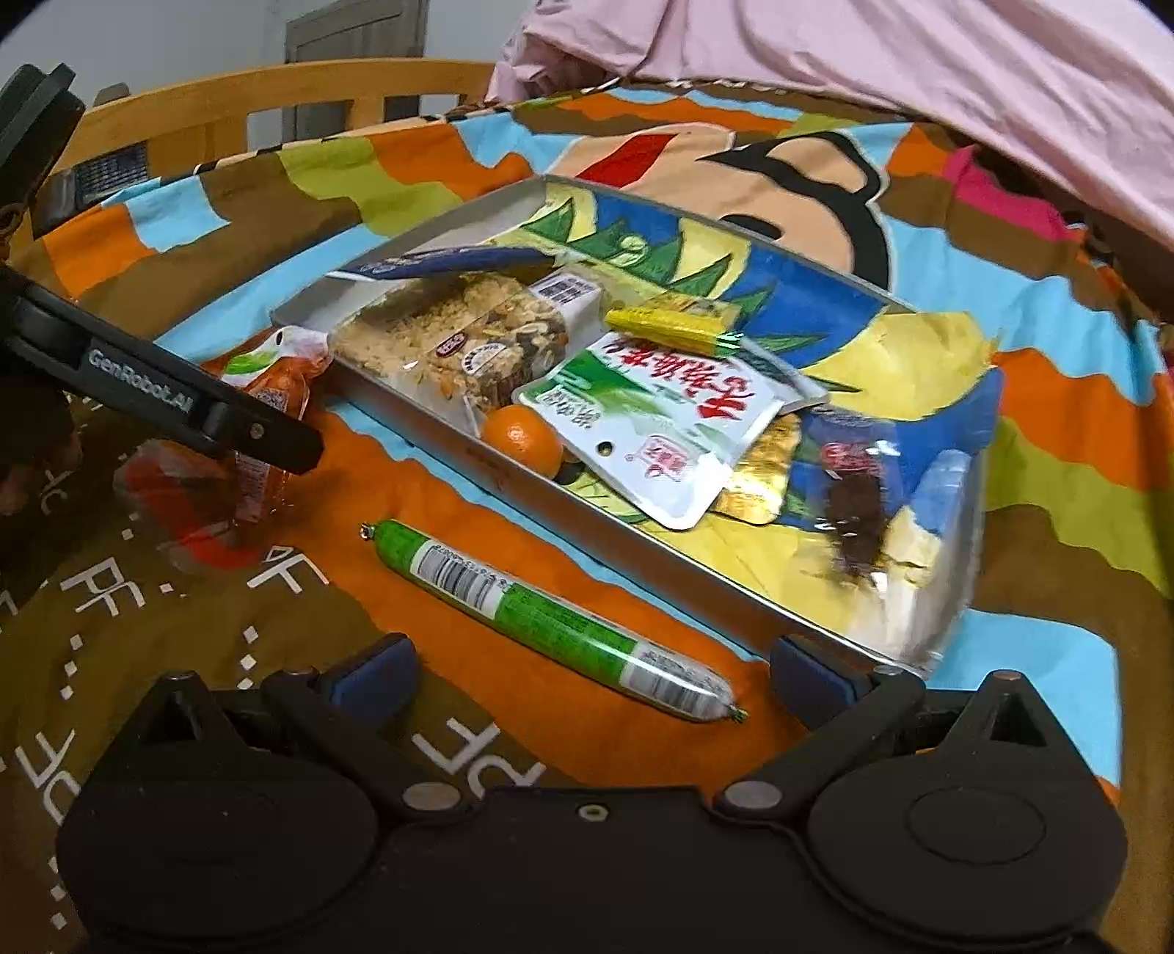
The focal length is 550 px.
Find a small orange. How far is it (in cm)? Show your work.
Pixel: (523, 436)
Endpoints: (488, 414), (563, 460)
Apparent size = √((563 - 488)² + (460 - 414)²) = 88 px
Actual size ≈ 3.4 cm
Depth = focal length × actual size / apparent size = 550 × 3.4 / 88 = 21.2 cm
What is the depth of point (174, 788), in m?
0.045
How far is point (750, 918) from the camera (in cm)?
3.8
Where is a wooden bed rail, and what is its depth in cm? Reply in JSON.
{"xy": [243, 102], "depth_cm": 37.0}
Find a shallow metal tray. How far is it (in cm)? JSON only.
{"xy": [646, 543], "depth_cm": 17.2}
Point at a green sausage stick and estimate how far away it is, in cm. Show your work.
Pixel: (547, 621)
Endpoints: (540, 653), (565, 600)
Apparent size = √((565 - 540)² + (653 - 600)²) = 59 px
Actual size ≈ 1.8 cm
Depth = focal length × actual size / apparent size = 550 × 1.8 / 59 = 16.8 cm
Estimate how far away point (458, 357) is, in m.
0.228
